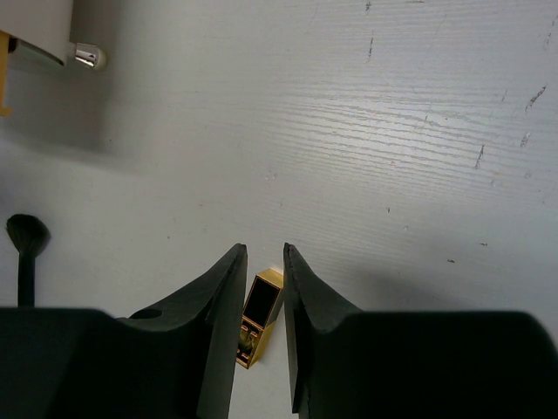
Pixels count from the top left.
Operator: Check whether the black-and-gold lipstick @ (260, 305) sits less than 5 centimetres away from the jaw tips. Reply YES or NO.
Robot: NO.
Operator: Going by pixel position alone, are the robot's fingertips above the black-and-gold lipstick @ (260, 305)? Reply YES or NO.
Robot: YES.
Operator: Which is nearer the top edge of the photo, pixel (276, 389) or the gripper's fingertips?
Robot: The gripper's fingertips.
